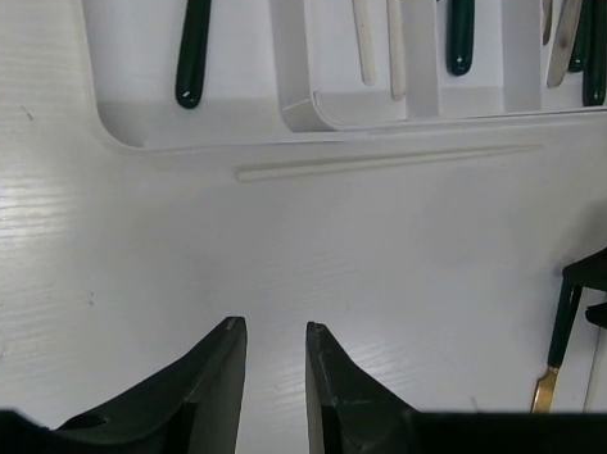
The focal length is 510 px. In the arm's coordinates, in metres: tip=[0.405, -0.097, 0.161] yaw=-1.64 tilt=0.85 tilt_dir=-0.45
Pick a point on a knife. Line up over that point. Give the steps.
Knife: pixel (570, 16)
Going straight down, the gripper lands at: (183, 276)
Gap right in the picture ~ 0.263 m
Gap up in the picture ~ 0.172 m
Picture right, in the arm's axes = (cos(yaw), sin(yaw)) = (cos(-1.64), sin(-1.64)) = (-0.069, -0.998)
Picture up, in the arm's axes = (-sin(yaw), cos(yaw)) = (0.998, -0.069)
Move = gap right * picture right + gap up * picture up = 0.263 * (-0.069, -0.998) + 0.172 * (0.998, -0.069) = (0.154, -0.274) m
Target = tip + move = (0.405, -0.097) + (0.154, -0.274) = (0.559, -0.371) m
Length of the move = sqrt(0.154**2 + (-0.274)**2) = 0.314 m
Already lined up (within 0.02 m)? 0.314 >= 0.02, so no
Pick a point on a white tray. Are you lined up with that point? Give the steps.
White tray: pixel (282, 58)
Going straight down, the gripper lands at: (183, 276)
Gap right in the picture ~ 0.053 m
Gap up in the picture ~ 0.119 m
Picture right, in the arm's axes = (cos(yaw), sin(yaw)) = (cos(-1.64), sin(-1.64)) = (-0.069, -0.998)
Picture up, in the arm's axes = (-sin(yaw), cos(yaw)) = (0.998, -0.069)
Move = gap right * picture right + gap up * picture up = 0.053 * (-0.069, -0.998) + 0.119 * (0.998, -0.069) = (0.115, -0.061) m
Target = tip + move = (0.405, -0.097) + (0.115, -0.061) = (0.520, -0.158) m
Length of the move = sqrt(0.115**2 + (-0.061)**2) = 0.130 m
Lined up (within 0.02 m)? 0.130 >= 0.02, so no
